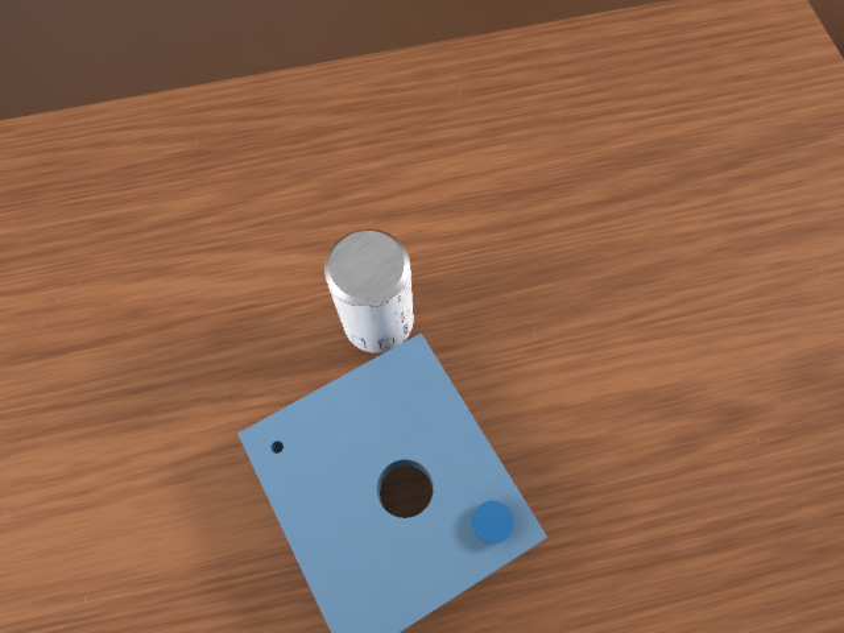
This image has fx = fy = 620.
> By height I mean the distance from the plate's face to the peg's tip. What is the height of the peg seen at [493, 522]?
Roughly 7 mm
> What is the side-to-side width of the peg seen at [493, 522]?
Roughly 32 mm
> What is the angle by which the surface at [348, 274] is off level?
Roughly 0°
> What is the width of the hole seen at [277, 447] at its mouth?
Roughly 10 mm
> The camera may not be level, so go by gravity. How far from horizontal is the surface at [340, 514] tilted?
Roughly 0°
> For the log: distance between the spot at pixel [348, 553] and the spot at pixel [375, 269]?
Roughly 219 mm
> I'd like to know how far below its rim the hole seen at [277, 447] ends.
Roughly 12 mm
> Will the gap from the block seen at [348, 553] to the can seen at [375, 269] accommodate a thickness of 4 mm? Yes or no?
Yes
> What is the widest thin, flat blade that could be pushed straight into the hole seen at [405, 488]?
Roughly 45 mm
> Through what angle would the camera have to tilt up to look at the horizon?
Roughly 68°
